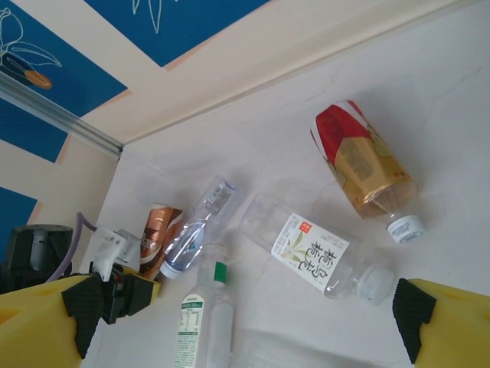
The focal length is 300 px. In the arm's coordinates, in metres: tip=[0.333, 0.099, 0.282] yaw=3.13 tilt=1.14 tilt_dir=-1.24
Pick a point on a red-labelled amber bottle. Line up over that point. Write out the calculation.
Red-labelled amber bottle: pixel (360, 165)
Going straight down, the gripper lands at: (417, 345)
Offset right in the picture ~ 0.000 m
Offset up in the picture ~ 0.167 m
Picture right, in the arm's axes = (cos(yaw), sin(yaw)) = (cos(3.13), sin(3.13)) = (-1.000, 0.012)
Picture up, in the arm's axes = (-sin(yaw), cos(yaw)) = (-0.012, -1.000)
Move = offset right * picture right + offset up * picture up = 0.000 * (-1.000, 0.012) + 0.167 * (-0.012, -1.000) = (-0.002, -0.167) m
Target = tip + move = (0.333, 0.099) + (-0.002, -0.167) = (0.331, -0.068) m
Distance to move = sqrt((-0.002)**2 + (-0.167)**2) = 0.167 m
Lined up before the move (within 0.02 m)? 0.167 >= 0.02, so no
